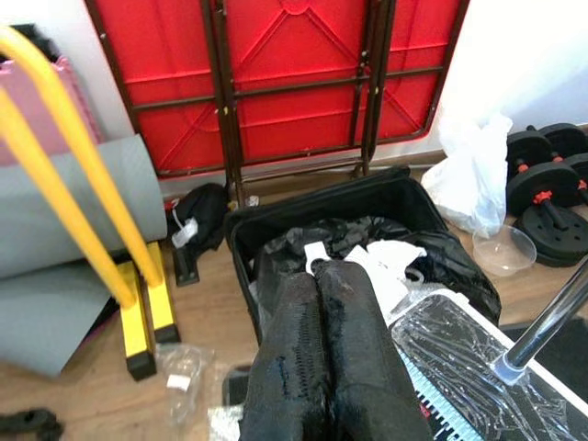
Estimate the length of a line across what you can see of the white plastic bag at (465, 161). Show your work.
True span ≈ 33.1 cm
Endpoints: (461, 228), (469, 121)
Span in pixels = √((469 − 461)² + (228 − 121)²) = 107 px
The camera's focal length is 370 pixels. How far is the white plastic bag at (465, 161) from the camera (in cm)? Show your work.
Depth = focal length × true span ÷ span in pixels = 370 × 33.1 ÷ 107 = 114.5 cm
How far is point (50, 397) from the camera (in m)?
0.875
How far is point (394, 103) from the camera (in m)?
1.088
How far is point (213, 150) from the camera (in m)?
1.042
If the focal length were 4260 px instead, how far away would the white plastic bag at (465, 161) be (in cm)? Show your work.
Depth = focal length × true span ÷ span in pixels = 4260 × 33.1 ÷ 107 = 1317.8 cm
